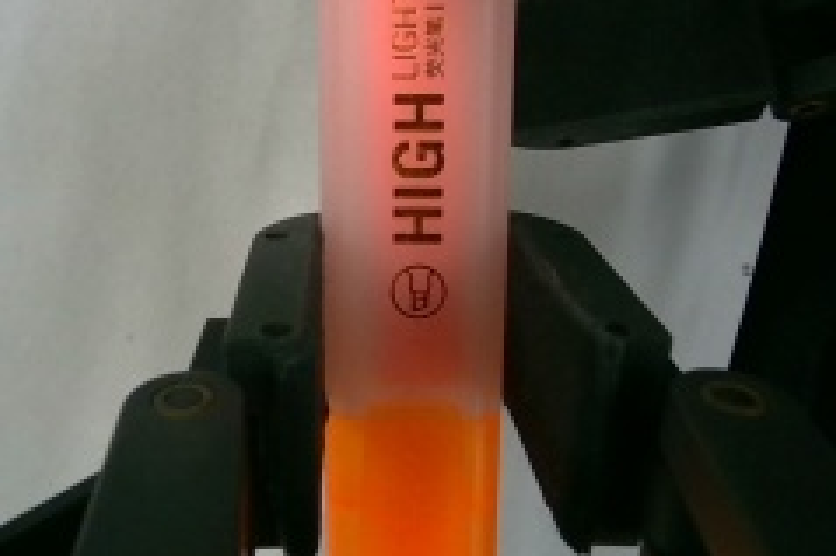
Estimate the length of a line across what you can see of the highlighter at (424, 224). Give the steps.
True span ≈ 2.0 cm
Opposite edges: (324, 222), (506, 226)
Span in pixels = √((506 - 324)² + (226 - 222)²) = 182 px
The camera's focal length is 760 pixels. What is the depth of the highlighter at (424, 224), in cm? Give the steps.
Depth = focal length × true span / span in pixels = 760 × 2.0 / 182 = 8.4 cm
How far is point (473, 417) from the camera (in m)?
0.085
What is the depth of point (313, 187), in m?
0.178
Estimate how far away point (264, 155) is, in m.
0.177
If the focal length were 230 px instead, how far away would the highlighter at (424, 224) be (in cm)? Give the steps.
Depth = focal length × true span / span in pixels = 230 × 2.0 / 182 = 2.5 cm
